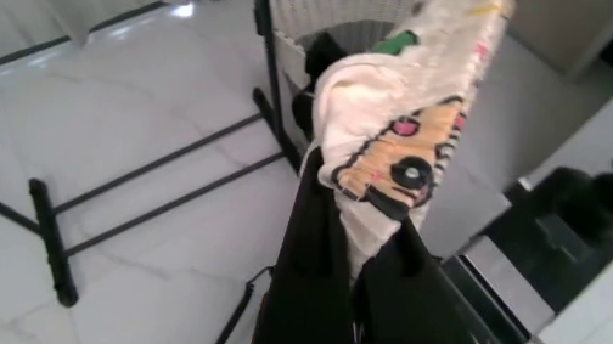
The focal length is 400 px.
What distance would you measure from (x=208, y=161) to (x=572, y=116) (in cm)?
126.7

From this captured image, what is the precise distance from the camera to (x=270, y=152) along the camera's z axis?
1.250 m

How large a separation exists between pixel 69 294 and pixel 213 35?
1003 millimetres

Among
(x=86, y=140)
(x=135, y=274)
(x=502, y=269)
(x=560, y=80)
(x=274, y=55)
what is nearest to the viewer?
(x=502, y=269)

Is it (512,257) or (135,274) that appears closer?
(512,257)

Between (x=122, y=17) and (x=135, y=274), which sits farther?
(x=122, y=17)

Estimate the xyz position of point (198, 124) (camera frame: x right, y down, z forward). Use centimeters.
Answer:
(-35.4, -15.7, 129.7)

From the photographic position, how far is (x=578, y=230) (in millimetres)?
596

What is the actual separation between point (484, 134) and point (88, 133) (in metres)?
1.310

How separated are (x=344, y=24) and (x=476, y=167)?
615 mm

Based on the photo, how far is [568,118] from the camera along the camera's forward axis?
1376mm

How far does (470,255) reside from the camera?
0.587m

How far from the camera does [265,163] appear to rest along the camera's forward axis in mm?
1226

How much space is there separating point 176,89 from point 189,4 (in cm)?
42.3

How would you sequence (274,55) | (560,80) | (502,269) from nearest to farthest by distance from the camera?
1. (502,269)
2. (274,55)
3. (560,80)

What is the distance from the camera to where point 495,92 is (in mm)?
1410

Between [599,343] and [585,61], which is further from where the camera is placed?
[585,61]

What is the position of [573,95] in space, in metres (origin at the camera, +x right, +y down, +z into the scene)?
(0.979, -0.281, 1.427)

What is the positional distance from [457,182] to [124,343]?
1034 millimetres

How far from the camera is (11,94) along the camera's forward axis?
132.6 cm

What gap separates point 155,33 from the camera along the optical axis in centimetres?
148.8

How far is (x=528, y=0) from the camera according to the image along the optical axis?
1.428m

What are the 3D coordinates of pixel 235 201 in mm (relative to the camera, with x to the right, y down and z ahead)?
(-209, 86, 1165)
